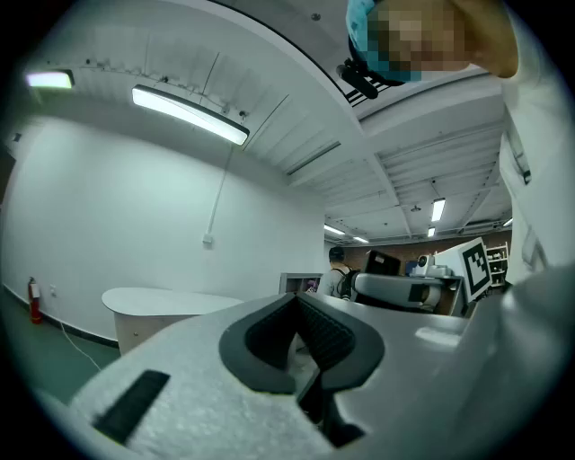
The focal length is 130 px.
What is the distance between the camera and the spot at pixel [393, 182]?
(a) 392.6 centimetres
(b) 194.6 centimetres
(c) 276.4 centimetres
b
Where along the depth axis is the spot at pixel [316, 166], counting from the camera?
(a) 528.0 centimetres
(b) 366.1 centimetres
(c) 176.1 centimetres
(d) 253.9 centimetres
c
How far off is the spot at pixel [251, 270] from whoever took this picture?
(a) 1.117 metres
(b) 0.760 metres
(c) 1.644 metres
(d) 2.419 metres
c
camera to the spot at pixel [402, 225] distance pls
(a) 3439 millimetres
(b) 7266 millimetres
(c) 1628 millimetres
a
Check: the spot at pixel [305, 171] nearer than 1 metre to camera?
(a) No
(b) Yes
a
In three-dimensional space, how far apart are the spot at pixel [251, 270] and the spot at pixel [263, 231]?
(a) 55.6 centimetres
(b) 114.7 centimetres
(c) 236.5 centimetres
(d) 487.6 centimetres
a
